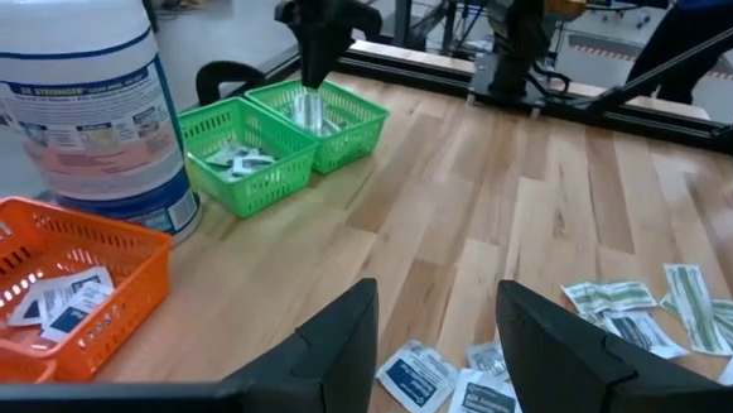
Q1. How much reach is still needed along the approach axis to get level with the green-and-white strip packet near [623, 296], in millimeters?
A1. Something like 244 mm.

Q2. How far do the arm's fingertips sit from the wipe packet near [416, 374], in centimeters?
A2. About 21.5 cm from the wipe packet near [416, 374].

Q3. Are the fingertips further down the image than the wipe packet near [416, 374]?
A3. No.

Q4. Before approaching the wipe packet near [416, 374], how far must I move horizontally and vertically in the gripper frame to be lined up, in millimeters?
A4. Aligning the claw with the wipe packet near [416, 374] in the gripper's own frame takes 3 mm to the left and 150 mm down.

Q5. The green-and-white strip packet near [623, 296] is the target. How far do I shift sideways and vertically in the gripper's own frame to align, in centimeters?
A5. Move 19.5 cm to the right and 13.4 cm down.

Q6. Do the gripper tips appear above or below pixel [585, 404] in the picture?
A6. In the picture, the gripper tips are above pixel [585, 404].

